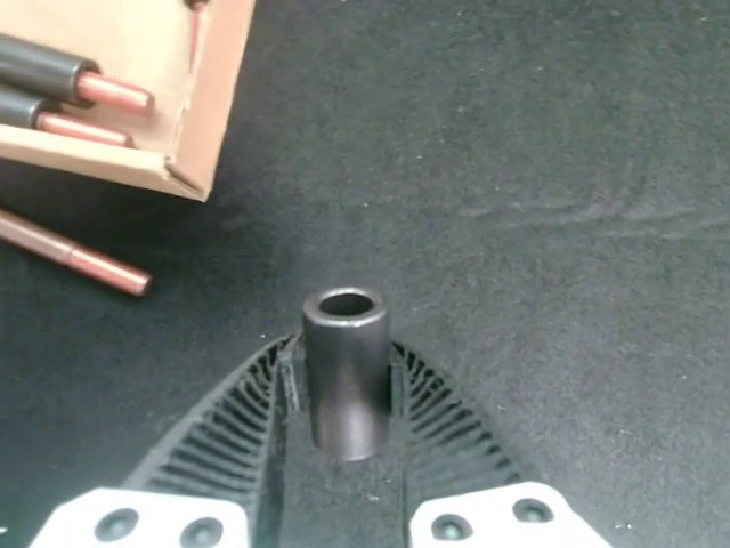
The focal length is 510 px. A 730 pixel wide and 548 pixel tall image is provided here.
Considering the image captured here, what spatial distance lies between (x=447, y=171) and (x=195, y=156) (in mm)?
94

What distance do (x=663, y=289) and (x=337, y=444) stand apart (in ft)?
0.496

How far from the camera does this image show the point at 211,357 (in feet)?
0.639

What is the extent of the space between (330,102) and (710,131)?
154mm

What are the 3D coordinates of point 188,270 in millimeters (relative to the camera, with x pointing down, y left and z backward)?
(-2, 72, -198)

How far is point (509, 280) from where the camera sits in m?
0.201

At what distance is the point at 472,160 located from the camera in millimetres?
205

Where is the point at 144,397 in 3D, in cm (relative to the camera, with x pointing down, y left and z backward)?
(4.6, 8.7, -19.3)

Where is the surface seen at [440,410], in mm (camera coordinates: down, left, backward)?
(27, -13, -101)

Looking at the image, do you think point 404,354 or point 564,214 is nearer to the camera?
point 404,354

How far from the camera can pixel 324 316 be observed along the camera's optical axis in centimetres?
10.8

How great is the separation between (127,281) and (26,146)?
0.057 meters

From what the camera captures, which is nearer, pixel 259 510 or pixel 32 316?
pixel 259 510

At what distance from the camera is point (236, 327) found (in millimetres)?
196

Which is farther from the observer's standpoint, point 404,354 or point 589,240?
point 589,240

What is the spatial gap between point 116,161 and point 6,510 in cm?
13.9

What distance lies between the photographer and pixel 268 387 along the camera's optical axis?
0.107 meters

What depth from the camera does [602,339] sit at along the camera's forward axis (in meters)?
0.200

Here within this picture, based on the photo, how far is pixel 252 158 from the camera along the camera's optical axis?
203mm

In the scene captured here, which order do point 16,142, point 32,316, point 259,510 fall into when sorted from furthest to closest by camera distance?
point 32,316
point 16,142
point 259,510

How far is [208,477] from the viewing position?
0.275 ft

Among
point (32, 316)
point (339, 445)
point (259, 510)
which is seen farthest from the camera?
point (32, 316)

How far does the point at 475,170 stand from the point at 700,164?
0.091 metres
